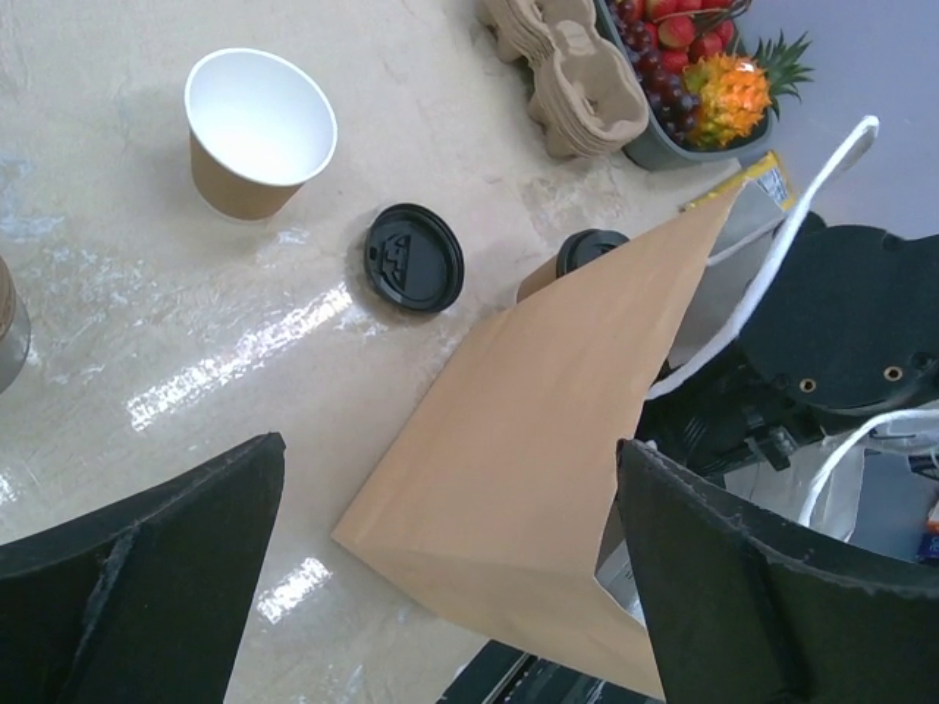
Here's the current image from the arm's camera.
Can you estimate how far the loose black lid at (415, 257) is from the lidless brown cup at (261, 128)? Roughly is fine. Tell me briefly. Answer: Straight line: 16 cm.
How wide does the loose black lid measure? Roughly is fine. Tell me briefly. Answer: My estimate is 9 cm.
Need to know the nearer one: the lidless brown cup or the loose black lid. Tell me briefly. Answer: The lidless brown cup is the nearer one.
